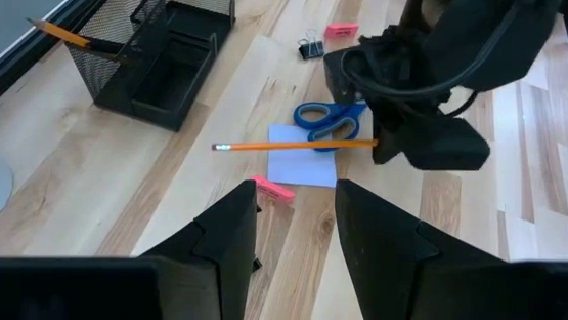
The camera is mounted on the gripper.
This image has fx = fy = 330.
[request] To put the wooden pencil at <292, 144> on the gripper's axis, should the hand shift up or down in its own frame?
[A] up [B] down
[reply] B
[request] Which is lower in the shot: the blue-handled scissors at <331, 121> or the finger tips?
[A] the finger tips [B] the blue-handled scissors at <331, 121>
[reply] A
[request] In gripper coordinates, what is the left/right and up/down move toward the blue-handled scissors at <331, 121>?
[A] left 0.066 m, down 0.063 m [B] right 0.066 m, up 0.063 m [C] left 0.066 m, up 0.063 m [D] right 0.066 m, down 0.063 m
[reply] D
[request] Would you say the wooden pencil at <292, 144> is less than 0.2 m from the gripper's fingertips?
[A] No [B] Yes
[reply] A
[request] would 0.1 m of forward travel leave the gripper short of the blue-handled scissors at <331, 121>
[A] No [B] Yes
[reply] B
